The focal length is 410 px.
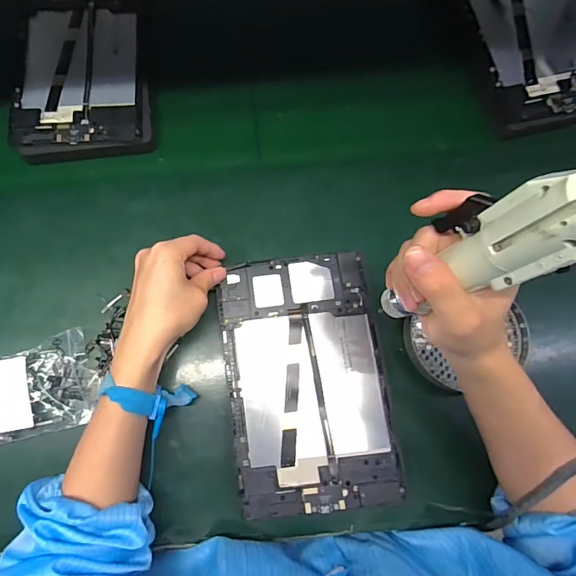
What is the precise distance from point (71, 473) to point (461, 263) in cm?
33.3

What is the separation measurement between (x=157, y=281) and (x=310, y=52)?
1.488 ft

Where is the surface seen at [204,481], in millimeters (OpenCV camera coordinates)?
(-84, 191, 394)

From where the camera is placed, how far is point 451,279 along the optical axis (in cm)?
26.7

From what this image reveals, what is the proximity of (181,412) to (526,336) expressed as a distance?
35.1 centimetres

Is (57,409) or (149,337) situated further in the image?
(57,409)

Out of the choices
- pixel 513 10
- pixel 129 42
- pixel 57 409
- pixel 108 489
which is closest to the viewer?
pixel 108 489

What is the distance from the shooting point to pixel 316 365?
408 millimetres

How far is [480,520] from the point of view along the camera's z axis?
0.416 m

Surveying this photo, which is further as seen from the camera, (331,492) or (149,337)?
(331,492)

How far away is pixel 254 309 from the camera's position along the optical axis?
417 millimetres

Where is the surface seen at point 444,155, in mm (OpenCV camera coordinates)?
(171, -150, 506)

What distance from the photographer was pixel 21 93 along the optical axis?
44.5 centimetres

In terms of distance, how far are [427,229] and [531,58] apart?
379 millimetres

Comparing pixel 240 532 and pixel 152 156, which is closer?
pixel 240 532

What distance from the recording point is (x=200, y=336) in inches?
16.65

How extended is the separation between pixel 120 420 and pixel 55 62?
425 mm

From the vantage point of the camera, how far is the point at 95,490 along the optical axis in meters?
0.309

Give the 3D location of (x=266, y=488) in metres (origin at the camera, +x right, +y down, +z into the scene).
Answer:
(-0.023, 0.185, 0.377)

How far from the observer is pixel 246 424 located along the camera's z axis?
15.22 inches

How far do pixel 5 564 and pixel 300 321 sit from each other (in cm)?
33.2

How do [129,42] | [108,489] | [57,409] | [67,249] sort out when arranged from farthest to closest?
1. [129,42]
2. [67,249]
3. [57,409]
4. [108,489]

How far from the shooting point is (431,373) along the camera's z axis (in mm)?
436
